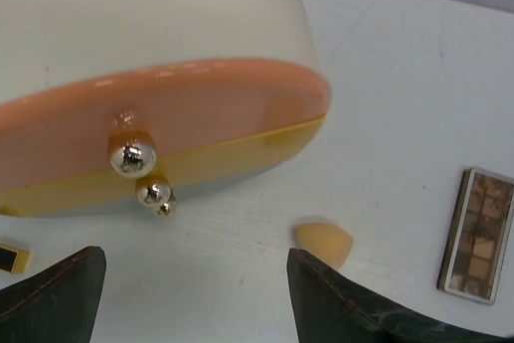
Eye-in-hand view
10 cm of clearance, enough for the small glitter palette at (484, 213)? Yes.
Guess the length of the small glitter palette at (484, 213). Roughly is fine. Tell me briefly. Lengthwise, the small glitter palette at (484, 213) comes in at around 13 cm.
